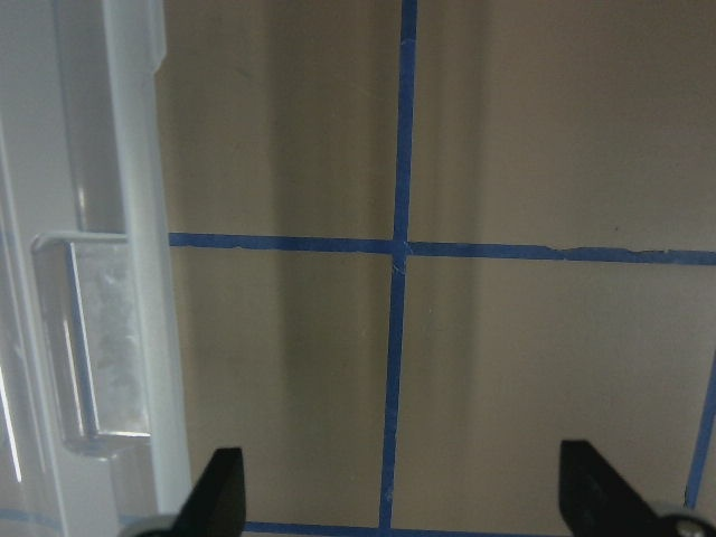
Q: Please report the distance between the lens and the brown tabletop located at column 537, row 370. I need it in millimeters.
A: about 389 millimetres
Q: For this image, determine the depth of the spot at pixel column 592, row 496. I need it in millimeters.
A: about 124 millimetres
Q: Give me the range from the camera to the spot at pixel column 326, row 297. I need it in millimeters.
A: about 381 millimetres
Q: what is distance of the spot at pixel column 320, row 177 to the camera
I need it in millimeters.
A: about 360 millimetres
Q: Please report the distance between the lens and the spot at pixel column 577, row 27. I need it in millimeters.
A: about 332 millimetres
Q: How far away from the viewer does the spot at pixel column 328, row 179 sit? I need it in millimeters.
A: about 360 millimetres
